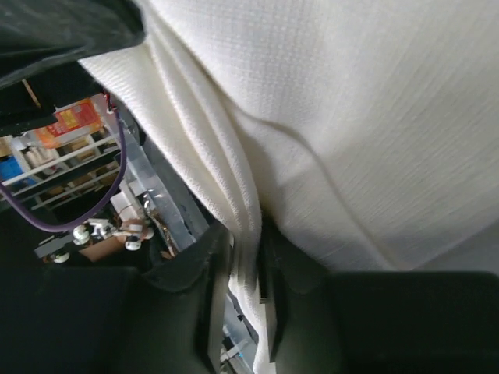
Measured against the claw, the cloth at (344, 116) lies right.
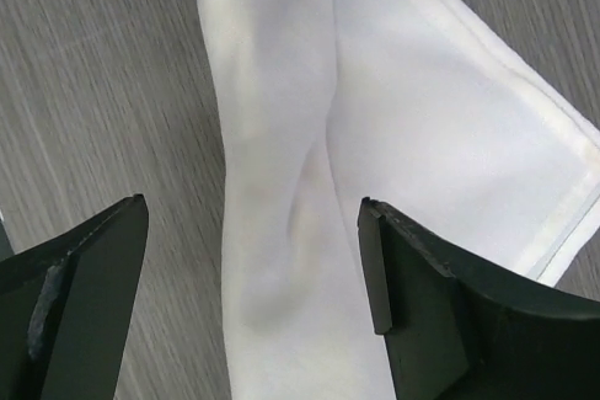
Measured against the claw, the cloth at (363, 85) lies right.
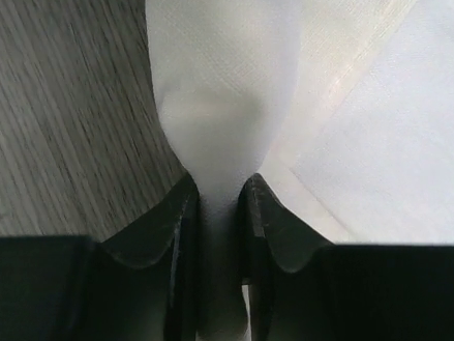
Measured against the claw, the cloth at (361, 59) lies right.
